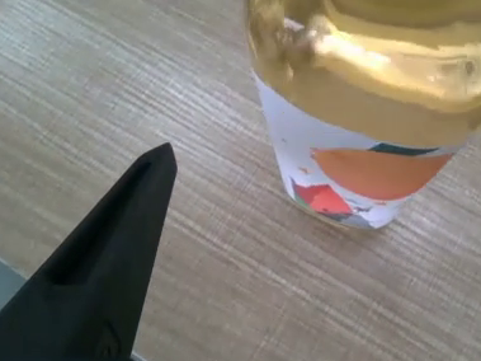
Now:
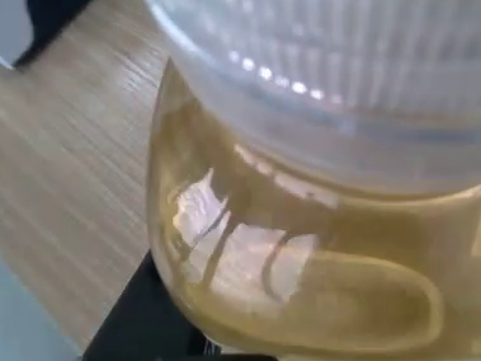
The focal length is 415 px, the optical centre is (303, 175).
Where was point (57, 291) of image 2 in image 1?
out of view
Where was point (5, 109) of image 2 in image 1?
out of view
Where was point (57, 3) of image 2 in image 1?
out of view
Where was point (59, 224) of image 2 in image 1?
out of view
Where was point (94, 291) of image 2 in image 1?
[4, 206]
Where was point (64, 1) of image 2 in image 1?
out of view
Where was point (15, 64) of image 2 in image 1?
out of view
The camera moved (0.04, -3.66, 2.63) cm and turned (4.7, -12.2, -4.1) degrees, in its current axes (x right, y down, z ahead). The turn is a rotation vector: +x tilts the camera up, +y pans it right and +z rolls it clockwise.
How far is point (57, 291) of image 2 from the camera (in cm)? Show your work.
Match in image 1: out of view, so can't triangulate
Depth ≈ 22.8 cm
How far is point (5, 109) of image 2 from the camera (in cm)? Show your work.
Match in image 1: out of view, so can't triangulate
Depth ≈ 28.5 cm
